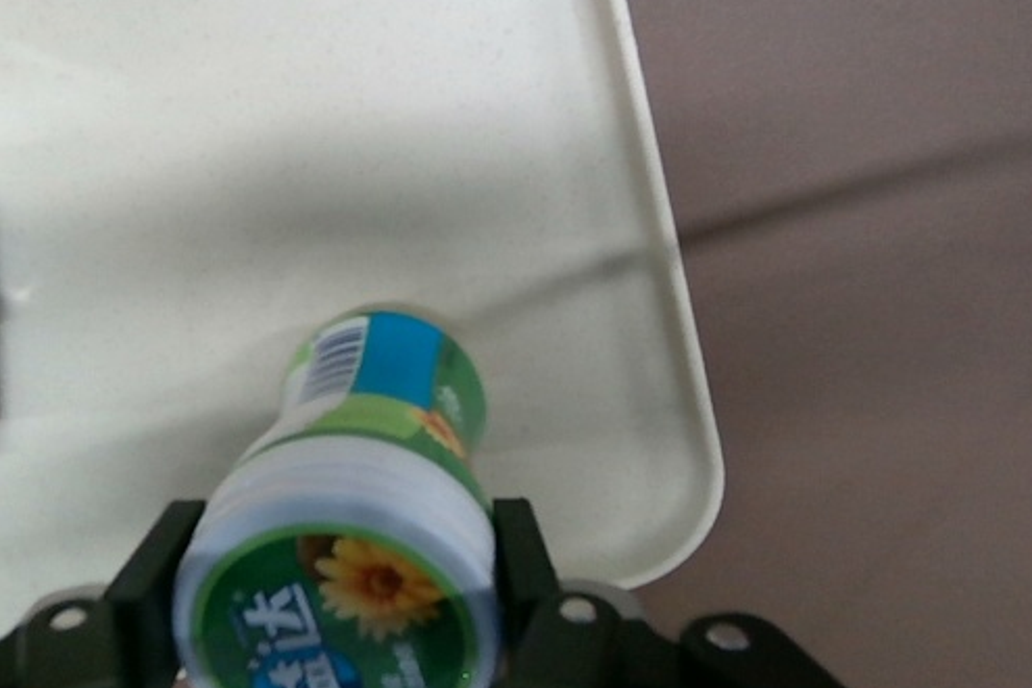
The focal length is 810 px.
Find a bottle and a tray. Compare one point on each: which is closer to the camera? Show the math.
Bottle: at (338, 605), depth ~ 12.5 cm
Tray: at (315, 74), depth ~ 19.7 cm
Depths: 12.5 < 19.7
Answer: bottle
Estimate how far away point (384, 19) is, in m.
0.193
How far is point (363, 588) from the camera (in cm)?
12.4
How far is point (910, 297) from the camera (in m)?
0.206
